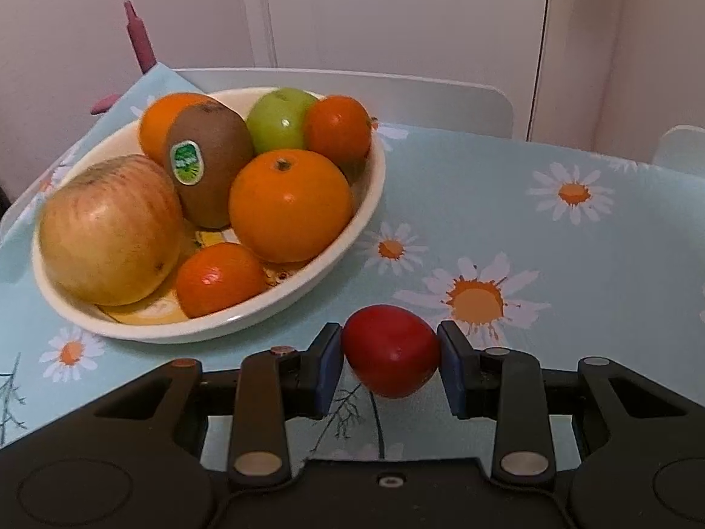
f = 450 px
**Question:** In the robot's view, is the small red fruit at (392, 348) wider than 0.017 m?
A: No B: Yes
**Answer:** B

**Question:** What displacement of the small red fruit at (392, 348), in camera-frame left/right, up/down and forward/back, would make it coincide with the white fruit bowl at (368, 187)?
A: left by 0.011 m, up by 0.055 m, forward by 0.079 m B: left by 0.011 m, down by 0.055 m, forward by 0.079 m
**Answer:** A

